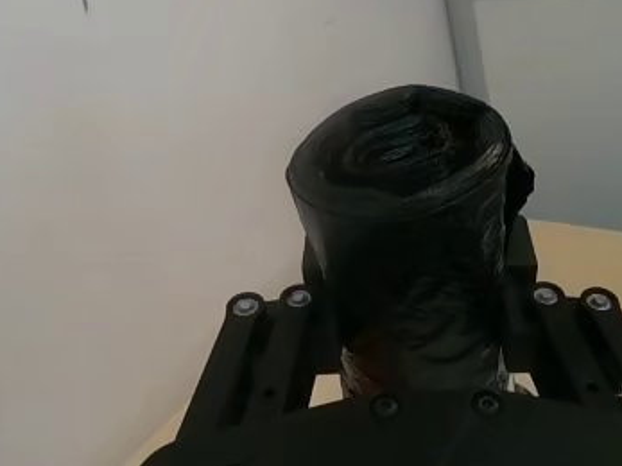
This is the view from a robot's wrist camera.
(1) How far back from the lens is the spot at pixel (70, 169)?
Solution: roughly 448 mm
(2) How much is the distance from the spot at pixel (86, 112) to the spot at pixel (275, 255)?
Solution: roughly 214 mm
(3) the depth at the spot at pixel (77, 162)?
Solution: roughly 452 mm
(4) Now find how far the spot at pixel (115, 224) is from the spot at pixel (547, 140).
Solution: roughly 485 mm
